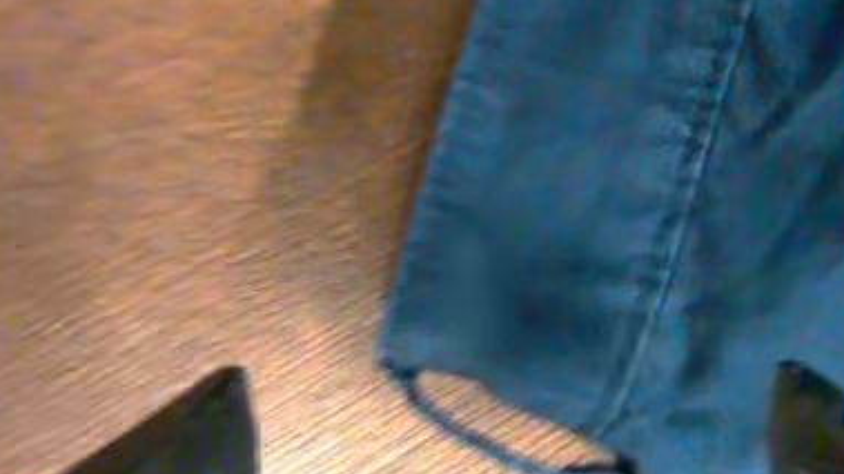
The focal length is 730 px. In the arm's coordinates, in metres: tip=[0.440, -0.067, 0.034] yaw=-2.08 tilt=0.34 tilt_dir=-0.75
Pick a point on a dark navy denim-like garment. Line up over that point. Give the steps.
Dark navy denim-like garment: at (833, 134)
Spot straight below the gripper: (491, 295)
Gap right in the image ≈ 0.068 m
Gap up in the image ≈ 0.031 m
Image right, in the arm's axes = (cos(yaw), sin(yaw)) = (cos(-2.08), sin(-2.08)) = (-0.487, -0.873)
Image up, in the arm's axes = (-sin(yaw), cos(yaw)) = (0.873, -0.487)
Move = gap right × image right + gap up × image up = 0.068 × (-0.487, -0.873) + 0.031 × (0.873, -0.487) = (-0.006, -0.074) m
New position = tip + move = (0.440, -0.067) + (-0.006, -0.074) = (0.434, -0.141) m
Length of the move = √((-0.006)² + (-0.074)²) = 0.074 m
Lined up to begin with (within 0.02 m)? 0.074 ≥ 0.02, so no
